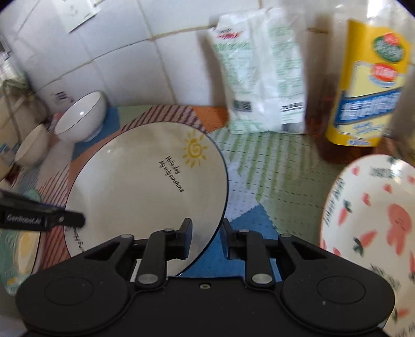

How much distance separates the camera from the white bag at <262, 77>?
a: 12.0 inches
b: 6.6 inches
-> b
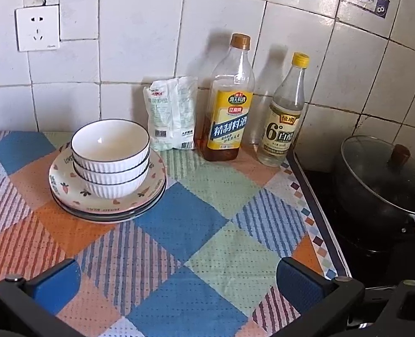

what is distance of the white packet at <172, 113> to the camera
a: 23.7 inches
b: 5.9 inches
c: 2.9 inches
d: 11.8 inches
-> a
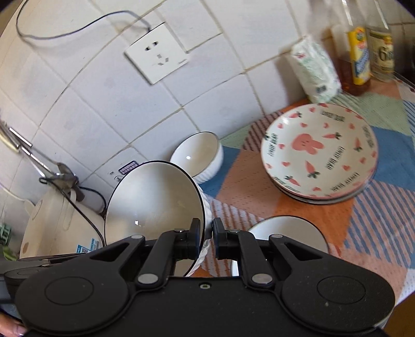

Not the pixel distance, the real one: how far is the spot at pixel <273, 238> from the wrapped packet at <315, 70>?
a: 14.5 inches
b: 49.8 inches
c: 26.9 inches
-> a
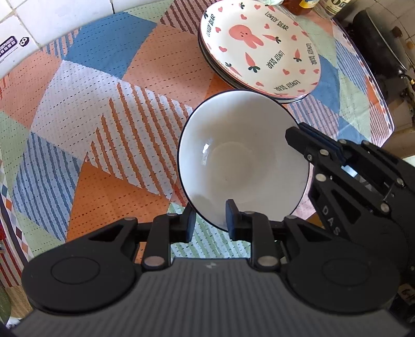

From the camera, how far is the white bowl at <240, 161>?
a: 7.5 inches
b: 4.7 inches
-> a
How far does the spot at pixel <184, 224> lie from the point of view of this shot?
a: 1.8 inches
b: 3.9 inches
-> b
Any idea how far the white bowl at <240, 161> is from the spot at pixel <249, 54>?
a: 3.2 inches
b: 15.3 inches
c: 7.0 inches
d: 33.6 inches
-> c
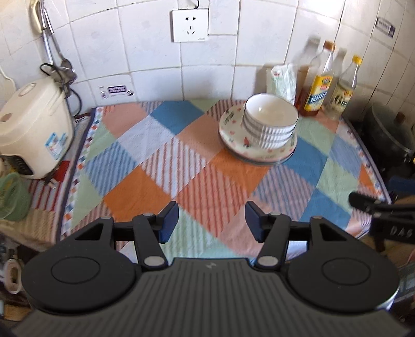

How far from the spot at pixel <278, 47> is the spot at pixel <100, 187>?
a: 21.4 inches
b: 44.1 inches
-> a
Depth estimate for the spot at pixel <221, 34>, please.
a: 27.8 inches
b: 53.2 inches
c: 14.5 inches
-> c
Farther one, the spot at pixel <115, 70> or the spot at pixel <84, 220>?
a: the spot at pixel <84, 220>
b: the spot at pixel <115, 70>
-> b
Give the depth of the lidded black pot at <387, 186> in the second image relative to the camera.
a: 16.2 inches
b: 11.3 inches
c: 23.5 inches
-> c
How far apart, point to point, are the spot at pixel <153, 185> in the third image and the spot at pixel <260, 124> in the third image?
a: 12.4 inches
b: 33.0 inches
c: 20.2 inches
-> a
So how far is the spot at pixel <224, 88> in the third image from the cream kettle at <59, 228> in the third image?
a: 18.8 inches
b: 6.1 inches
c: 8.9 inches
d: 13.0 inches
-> a
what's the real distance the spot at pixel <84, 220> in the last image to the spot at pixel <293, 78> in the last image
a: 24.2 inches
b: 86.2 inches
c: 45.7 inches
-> a
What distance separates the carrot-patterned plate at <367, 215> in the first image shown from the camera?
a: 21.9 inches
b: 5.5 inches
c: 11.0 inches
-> b
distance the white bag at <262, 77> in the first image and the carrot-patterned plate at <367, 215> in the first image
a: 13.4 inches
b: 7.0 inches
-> b
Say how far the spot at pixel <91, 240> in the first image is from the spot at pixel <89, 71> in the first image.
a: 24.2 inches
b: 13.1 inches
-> b
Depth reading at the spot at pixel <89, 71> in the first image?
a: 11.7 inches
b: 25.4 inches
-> a
